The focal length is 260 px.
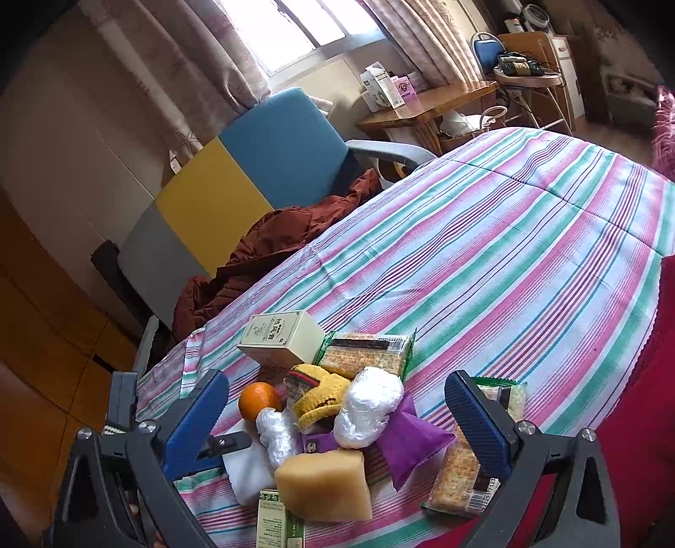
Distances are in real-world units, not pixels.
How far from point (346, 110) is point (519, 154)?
104.6cm

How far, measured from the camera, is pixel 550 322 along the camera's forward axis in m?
0.17

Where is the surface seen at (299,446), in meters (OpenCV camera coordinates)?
(-0.033, 0.136, 0.205)

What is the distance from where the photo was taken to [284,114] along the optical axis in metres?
0.81

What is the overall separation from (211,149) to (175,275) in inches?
21.51

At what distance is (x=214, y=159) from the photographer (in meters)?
0.82

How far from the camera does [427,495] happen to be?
0.466ft

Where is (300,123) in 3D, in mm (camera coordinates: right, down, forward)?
(-135, -656, 826)

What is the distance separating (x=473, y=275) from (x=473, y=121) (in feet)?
2.97

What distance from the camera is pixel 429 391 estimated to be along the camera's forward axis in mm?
204

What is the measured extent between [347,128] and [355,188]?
758mm

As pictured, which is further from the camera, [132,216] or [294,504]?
[132,216]

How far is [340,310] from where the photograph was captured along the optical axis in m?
0.33

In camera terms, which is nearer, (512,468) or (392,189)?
(512,468)

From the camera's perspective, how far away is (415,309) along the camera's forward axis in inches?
10.69

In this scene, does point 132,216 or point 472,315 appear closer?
point 472,315

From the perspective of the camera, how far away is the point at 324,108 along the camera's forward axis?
0.95 meters
